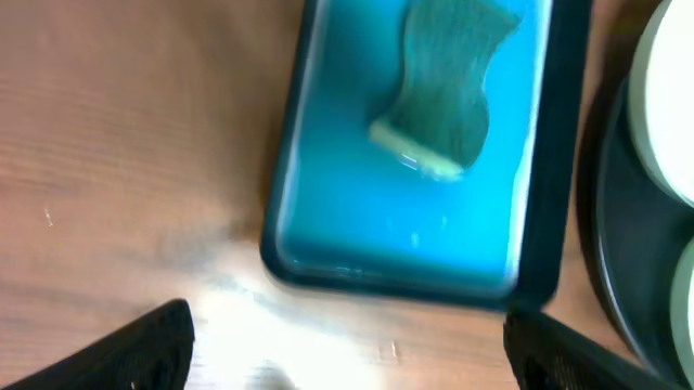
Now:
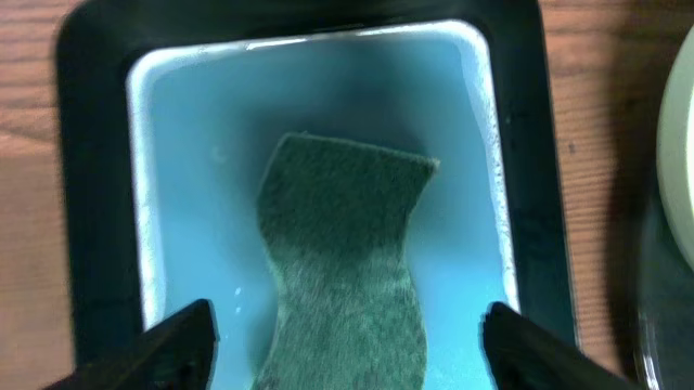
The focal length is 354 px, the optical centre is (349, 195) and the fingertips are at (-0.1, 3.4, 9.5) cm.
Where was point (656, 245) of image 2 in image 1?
[612, 136]
